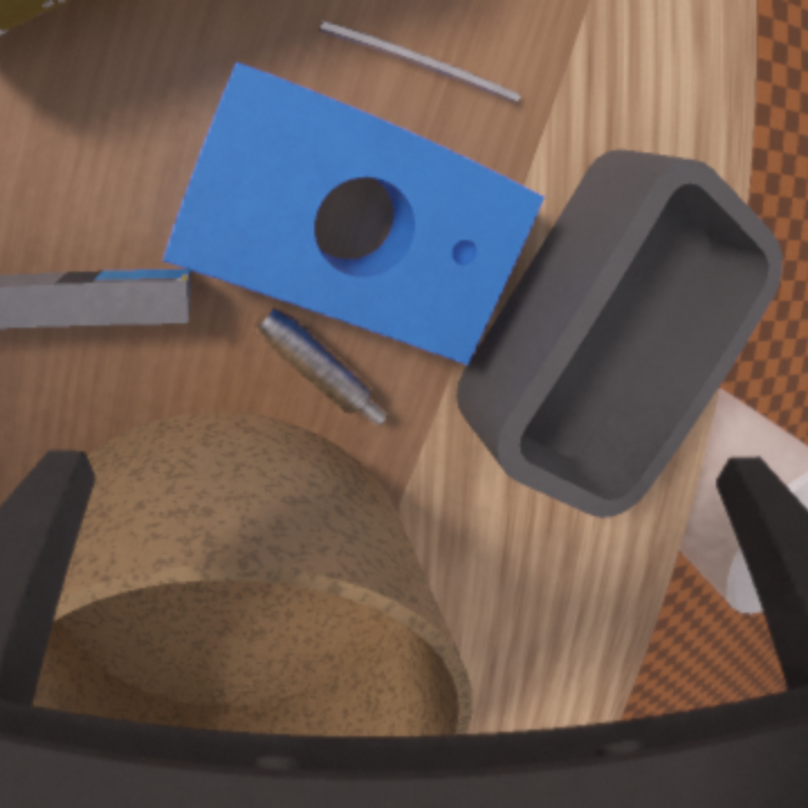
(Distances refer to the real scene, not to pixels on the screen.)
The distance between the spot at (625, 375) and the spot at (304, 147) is 13.7cm.
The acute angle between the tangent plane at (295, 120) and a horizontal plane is 0°.
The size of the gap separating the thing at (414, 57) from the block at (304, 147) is 1.9cm.
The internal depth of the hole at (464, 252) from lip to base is 0.4cm.
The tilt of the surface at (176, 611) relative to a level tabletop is 0°.
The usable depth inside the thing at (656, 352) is 3.0cm.
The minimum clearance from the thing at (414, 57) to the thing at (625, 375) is 3.4cm.
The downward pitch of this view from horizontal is 61°.
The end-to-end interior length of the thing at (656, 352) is 9.6cm.
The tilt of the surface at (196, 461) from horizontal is 90°.
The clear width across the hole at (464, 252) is 0.7cm.
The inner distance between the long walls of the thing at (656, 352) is 5.2cm.
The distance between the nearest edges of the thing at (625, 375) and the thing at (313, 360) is 2.5cm.
